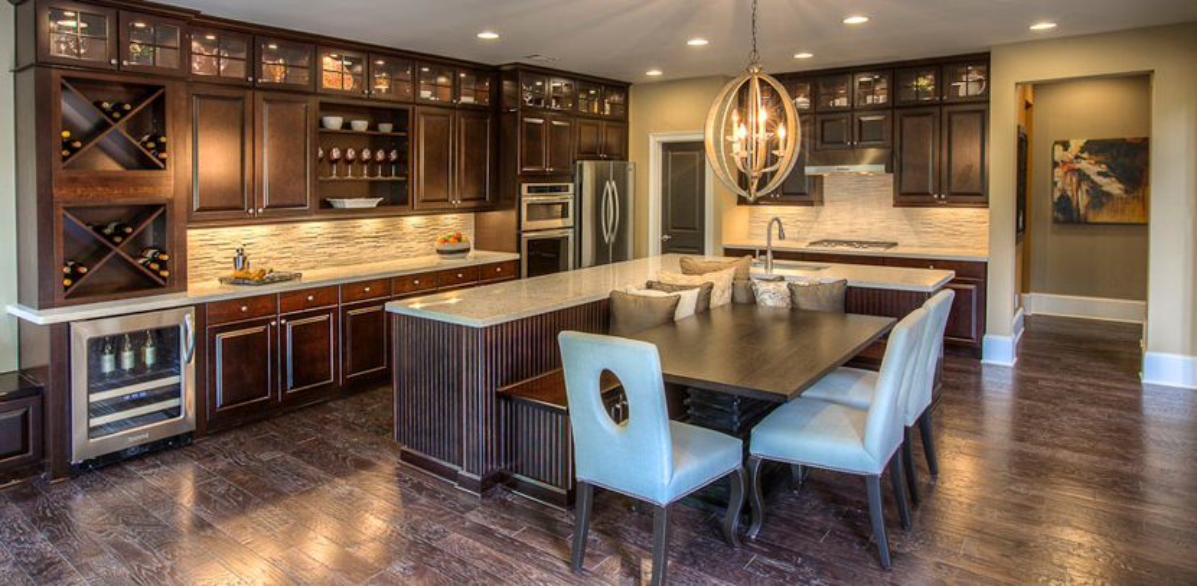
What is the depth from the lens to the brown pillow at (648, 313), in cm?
422.3
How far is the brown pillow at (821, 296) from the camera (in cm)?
472.7
